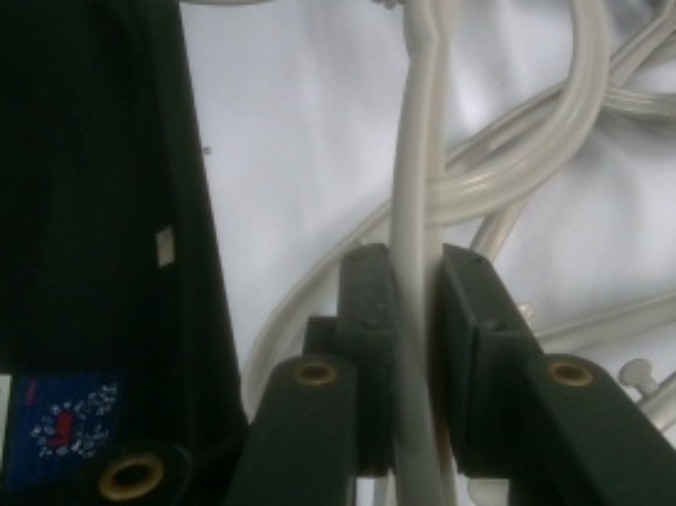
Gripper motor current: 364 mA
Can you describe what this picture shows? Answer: A dark gripper is closed around a pale plastic rod, with more curved pale plastic pieces on a white surface and a dark item with a blue label on the left.
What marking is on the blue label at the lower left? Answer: Small white specks and red markings
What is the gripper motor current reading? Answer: The gripper motor current is 364 mA.
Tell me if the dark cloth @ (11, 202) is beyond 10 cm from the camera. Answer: Yes.
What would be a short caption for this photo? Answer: Gripper holding pale plastic tubing
